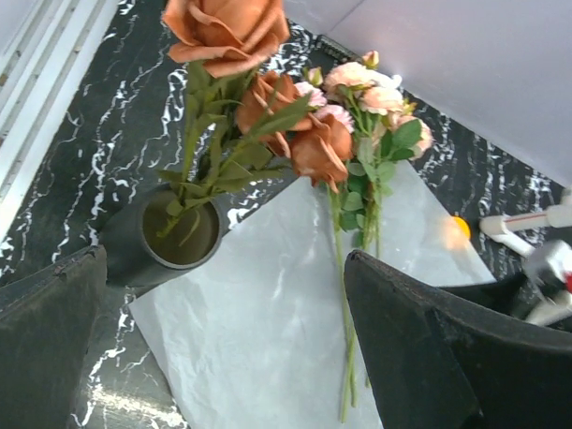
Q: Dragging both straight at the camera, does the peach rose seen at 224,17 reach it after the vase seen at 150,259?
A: no
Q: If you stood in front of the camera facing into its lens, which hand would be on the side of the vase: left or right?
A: right
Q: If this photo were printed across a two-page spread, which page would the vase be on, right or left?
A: left
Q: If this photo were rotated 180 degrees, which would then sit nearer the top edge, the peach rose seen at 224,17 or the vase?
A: the vase
